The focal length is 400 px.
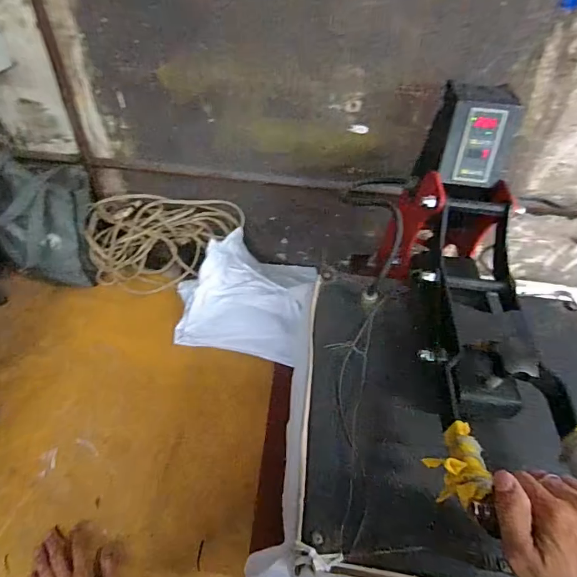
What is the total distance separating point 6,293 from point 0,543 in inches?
20.71

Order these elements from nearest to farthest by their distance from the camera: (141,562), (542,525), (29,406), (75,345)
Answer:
1. (542,525)
2. (141,562)
3. (29,406)
4. (75,345)

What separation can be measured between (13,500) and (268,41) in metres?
0.89

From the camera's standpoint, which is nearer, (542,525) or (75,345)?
(542,525)

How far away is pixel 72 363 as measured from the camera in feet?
2.65

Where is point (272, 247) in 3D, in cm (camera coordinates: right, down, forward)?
(-5.0, -10.1, 102.1)

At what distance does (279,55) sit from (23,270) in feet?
2.44

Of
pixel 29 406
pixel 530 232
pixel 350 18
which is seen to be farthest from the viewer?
pixel 530 232

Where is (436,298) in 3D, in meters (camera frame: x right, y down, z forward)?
(0.186, 0.015, 0.548)

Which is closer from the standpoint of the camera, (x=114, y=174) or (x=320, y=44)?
(x=320, y=44)

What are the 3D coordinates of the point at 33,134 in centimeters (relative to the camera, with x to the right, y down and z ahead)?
(-55.4, -33.0, 81.7)

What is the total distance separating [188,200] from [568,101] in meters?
0.73

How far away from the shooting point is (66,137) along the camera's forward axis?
31.82 inches

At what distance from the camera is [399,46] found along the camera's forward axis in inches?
26.97

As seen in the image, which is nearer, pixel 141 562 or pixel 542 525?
pixel 542 525

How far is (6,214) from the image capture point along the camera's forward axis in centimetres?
70.5

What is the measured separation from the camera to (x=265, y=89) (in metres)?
0.73

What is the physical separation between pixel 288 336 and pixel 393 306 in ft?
0.99

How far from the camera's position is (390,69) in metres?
0.71

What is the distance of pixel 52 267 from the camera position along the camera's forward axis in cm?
85.1

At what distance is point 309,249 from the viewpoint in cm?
101.0

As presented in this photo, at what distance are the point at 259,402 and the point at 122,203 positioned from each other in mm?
546

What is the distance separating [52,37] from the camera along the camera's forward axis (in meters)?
0.67
